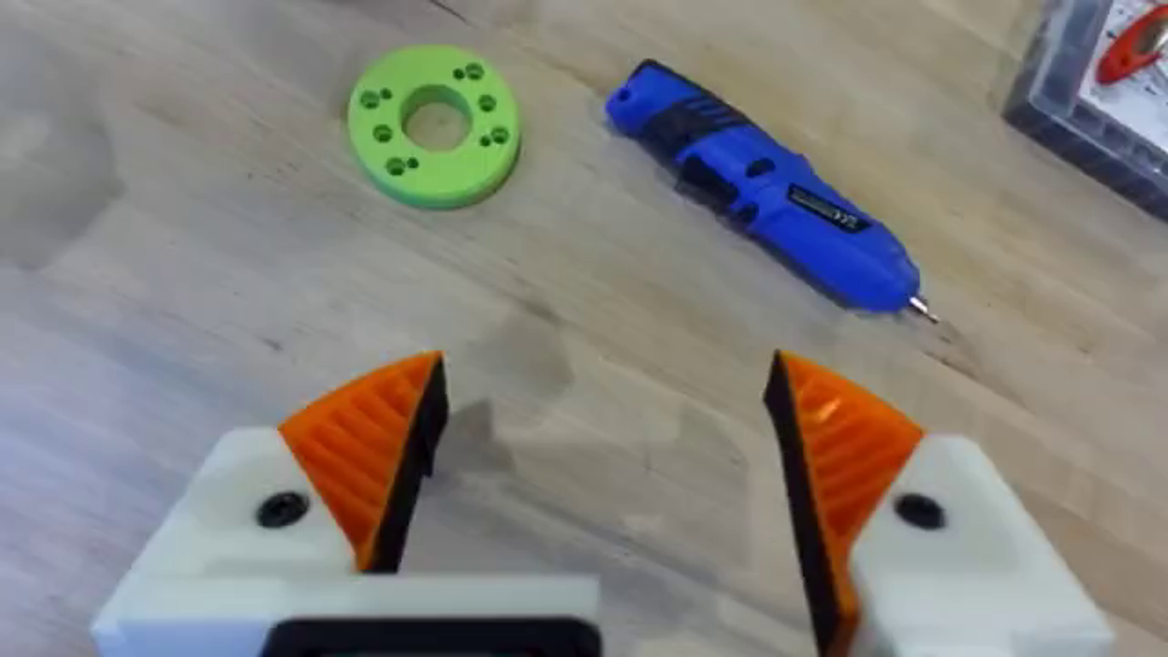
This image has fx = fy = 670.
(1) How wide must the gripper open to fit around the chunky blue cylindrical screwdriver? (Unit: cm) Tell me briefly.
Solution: Best guess: 5.2 cm.
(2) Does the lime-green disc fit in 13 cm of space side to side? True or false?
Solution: True.
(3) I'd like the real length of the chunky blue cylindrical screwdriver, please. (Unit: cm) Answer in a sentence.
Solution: It's about 23.1 cm long.
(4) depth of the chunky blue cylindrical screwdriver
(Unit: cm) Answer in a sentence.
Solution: The depth is 36.6 cm.
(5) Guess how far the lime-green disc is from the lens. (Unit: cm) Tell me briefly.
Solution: Depth: 35.8 cm.
